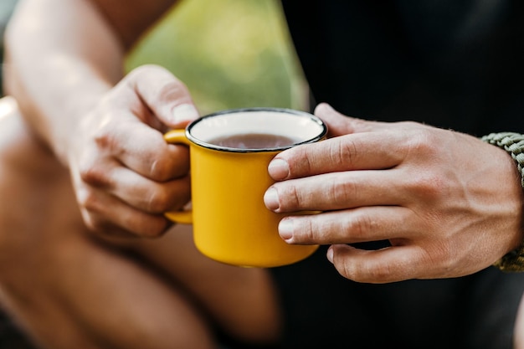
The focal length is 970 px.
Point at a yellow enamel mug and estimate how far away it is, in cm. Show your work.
Pixel: (240, 183)
Opposite edges: (233, 264), (250, 108)
Size in pixels = √((250 - 233)² + (264 - 108)²) = 157 px
Real size ≈ 8.8 cm
Depth = focal length · real size / size in pixels = 970 · 8.8 / 157 = 54.4 cm
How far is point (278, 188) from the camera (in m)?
0.520
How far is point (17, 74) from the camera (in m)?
0.721
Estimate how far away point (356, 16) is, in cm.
77.1
